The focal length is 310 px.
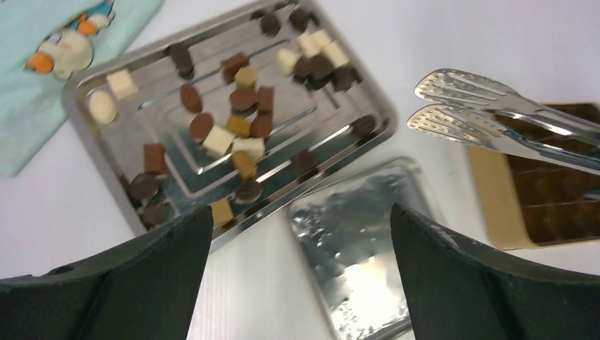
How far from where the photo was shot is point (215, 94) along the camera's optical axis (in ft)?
1.252

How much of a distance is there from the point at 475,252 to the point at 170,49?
15.79 inches

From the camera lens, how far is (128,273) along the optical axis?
0.076 meters

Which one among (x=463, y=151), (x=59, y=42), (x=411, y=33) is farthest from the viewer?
(x=411, y=33)

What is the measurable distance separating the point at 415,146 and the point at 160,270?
37.9 cm

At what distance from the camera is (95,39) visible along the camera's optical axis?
0.351 m

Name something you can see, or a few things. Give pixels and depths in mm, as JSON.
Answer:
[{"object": "tray", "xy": [148, 106], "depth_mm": 363}]

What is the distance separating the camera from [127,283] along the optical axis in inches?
2.99

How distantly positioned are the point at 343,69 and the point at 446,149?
0.178 meters

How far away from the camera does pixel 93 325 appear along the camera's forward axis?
0.064 m

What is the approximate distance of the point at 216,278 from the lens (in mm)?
329

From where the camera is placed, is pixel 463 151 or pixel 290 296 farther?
pixel 463 151

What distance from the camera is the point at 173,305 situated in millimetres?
103

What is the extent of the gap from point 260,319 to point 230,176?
0.526ft

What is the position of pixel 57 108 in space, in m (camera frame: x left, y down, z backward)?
(0.274, -0.069, -0.335)

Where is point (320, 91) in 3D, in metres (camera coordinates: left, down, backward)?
(-0.021, -0.107, -0.409)

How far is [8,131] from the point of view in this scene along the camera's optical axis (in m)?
0.309
